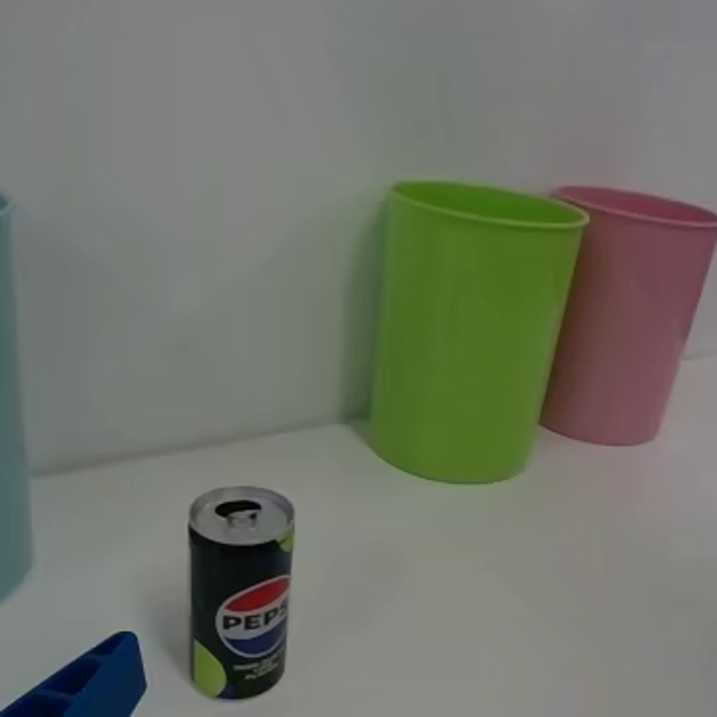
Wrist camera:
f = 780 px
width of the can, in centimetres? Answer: That'd be about 4.9 cm.
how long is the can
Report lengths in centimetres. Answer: My estimate is 11.1 cm.
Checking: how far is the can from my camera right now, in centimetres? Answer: 38.0 cm.
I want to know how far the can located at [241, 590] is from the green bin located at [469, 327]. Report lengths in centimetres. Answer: I'd say 29.9 cm.
